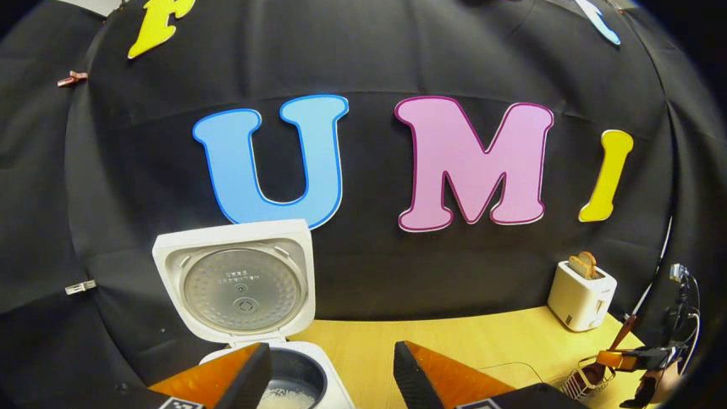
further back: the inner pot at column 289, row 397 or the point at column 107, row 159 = the point at column 107, row 159
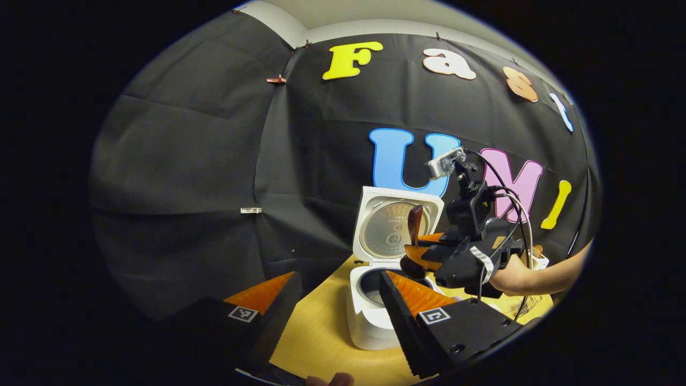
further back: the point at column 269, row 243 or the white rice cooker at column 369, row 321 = the point at column 269, row 243
